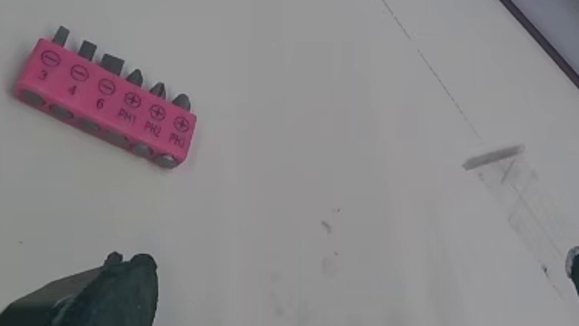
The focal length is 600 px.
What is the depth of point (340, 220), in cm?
20.5
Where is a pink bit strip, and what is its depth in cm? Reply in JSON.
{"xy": [109, 100], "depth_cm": 15.9}
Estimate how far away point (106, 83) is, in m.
0.160
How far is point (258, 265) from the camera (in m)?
0.178
